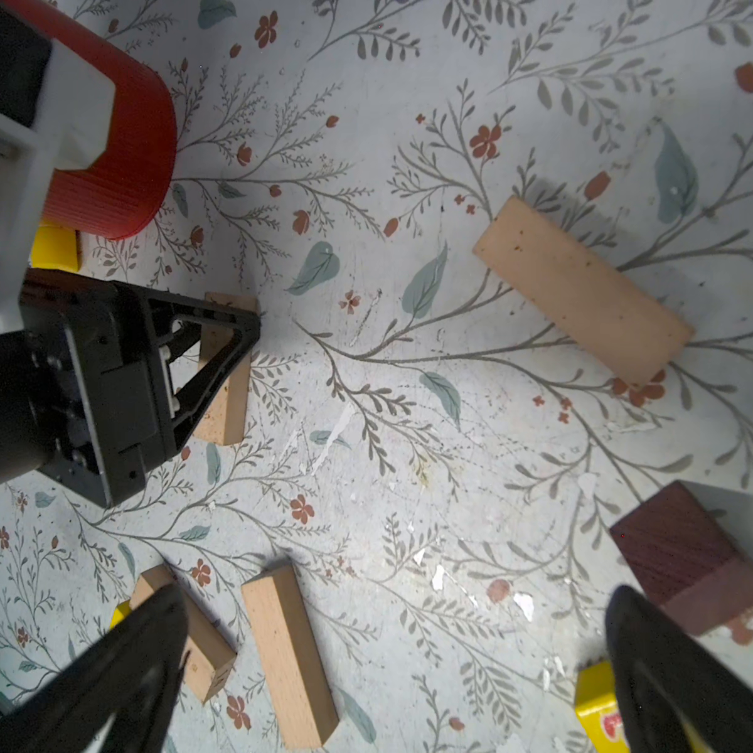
left or right from the fingertips to the plain tan plank seen at (592, 302): Right
the plain tan plank seen at (592, 302) forward offset from fingertips along the gripper's axis: 3 inches
